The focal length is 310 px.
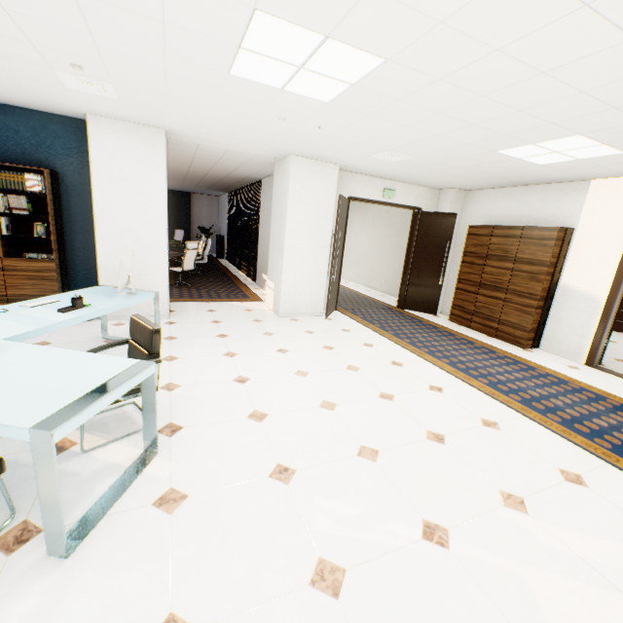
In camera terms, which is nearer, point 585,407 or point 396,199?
point 585,407

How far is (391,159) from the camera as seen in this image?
5117 mm

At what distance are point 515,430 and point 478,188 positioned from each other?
5.68 metres

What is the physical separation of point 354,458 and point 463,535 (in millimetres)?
862

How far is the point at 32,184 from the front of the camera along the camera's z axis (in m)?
4.32

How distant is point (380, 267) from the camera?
10.4 meters

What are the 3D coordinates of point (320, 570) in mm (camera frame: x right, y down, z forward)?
(49, 1382, 1659)

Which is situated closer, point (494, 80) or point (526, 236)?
point (494, 80)

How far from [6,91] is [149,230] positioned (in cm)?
213

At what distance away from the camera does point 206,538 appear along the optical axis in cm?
177

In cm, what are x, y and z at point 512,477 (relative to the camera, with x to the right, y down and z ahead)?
(160, 132, 249)

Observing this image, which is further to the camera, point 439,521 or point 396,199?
point 396,199

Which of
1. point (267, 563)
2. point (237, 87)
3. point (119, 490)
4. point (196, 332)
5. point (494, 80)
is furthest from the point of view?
point (196, 332)

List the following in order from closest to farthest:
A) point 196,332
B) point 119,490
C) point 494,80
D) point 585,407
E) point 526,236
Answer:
point 119,490 < point 494,80 < point 585,407 < point 196,332 < point 526,236

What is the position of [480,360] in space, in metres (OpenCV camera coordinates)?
(2.69, 0.78, 4.96)

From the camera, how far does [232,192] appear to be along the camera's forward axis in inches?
516

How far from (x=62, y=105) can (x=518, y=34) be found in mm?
5131

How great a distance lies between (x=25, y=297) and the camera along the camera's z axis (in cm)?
457

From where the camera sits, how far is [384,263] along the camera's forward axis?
1023cm

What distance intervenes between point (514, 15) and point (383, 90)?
46.8 inches

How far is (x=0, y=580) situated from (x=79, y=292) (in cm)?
303

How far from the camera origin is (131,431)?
257cm

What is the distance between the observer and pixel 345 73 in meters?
2.54
